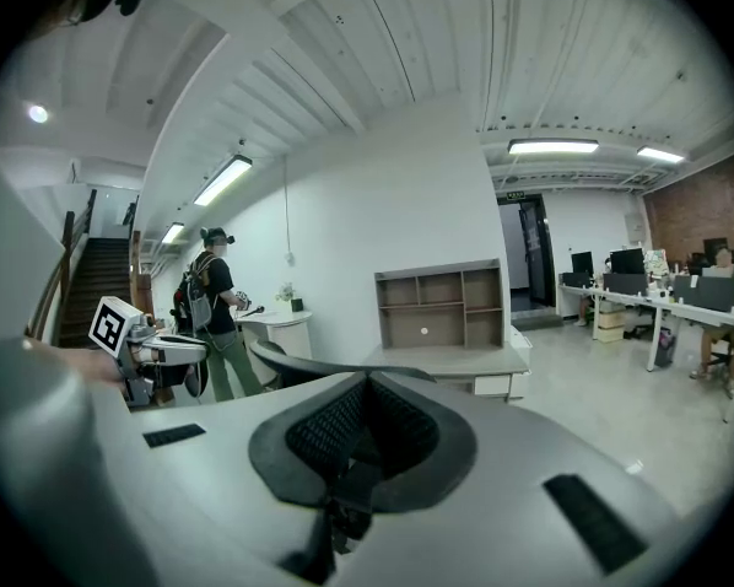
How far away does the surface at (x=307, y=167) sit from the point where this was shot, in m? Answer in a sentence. The depth of the surface at (x=307, y=167) is 1.798 metres.
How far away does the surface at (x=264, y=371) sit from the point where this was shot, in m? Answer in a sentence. The depth of the surface at (x=264, y=371) is 1.871 metres.
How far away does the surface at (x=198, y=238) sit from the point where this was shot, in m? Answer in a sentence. The depth of the surface at (x=198, y=238) is 3.129 metres.
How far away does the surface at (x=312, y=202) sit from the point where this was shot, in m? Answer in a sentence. The depth of the surface at (x=312, y=202) is 1.803 metres.
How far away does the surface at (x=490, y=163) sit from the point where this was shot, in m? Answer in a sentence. The depth of the surface at (x=490, y=163) is 2.137 metres.
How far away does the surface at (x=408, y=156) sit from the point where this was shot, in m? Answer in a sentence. The depth of the surface at (x=408, y=156) is 1.365 metres.
